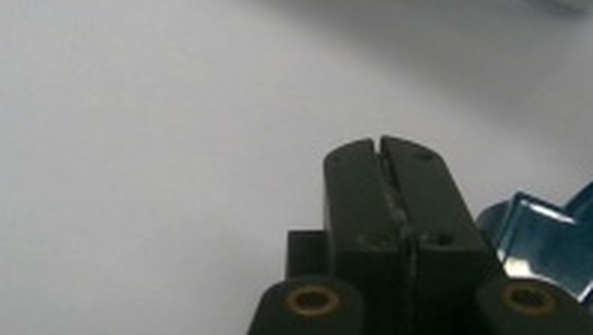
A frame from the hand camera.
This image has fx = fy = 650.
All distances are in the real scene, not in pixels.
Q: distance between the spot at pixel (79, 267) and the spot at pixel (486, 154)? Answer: 11.1 centimeters
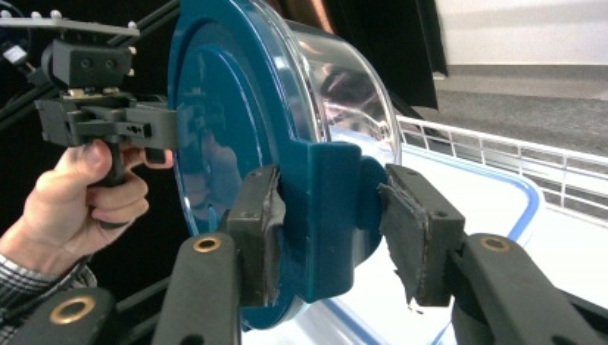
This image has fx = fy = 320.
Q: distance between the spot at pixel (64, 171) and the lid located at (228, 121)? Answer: 16.2 centimeters
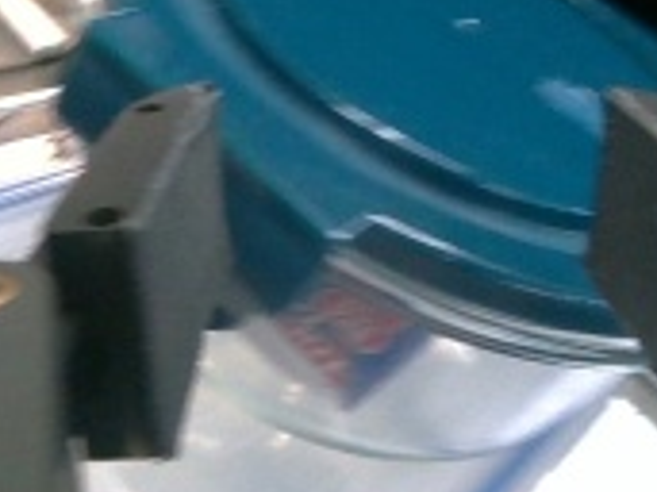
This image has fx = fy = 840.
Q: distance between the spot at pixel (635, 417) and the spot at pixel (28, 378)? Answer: 63.9 centimeters
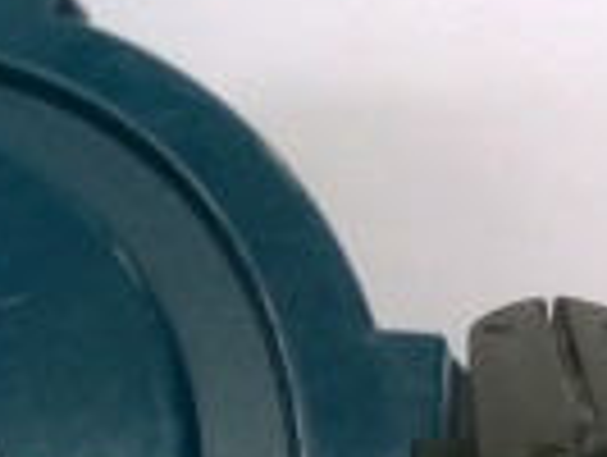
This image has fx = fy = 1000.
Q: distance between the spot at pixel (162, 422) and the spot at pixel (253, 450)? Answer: 2.0 centimeters
